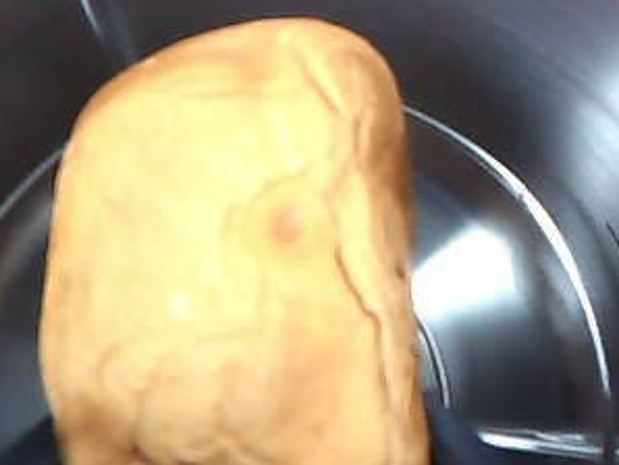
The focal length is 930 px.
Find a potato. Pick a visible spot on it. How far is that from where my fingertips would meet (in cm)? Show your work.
Where the fingertips would meet: at (252, 431), depth ≈ 12.3 cm
Potato: at (241, 358), depth ≈ 8.9 cm
Forward = object depth − fingertip depth = 8.9 − 12.3 = -3.4 cm
Right of the fingertips ≈ -0.1 cm
Down from the fingertips ≈ -1.5 cm
Total distance = √(forward² + right² + down²) = √((-3.4)² + (-0.1)² + (-1.5)²) = 3.7 cm
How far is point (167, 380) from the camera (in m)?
0.090
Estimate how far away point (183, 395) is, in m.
0.089
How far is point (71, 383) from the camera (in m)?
0.095
